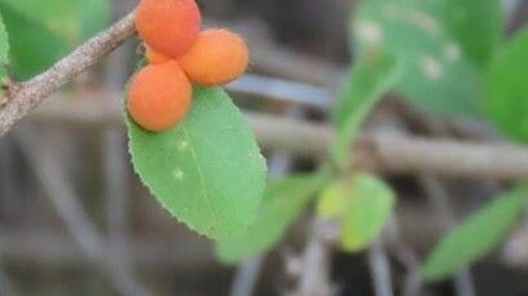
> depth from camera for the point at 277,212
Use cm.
27.2cm or so.
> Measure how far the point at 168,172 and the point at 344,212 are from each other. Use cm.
approx 7.1cm
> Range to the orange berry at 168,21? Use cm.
19.8cm or so.
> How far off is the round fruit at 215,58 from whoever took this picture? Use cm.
Roughly 20.0cm.
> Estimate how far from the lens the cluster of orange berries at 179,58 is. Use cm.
Looks like 20.1cm.
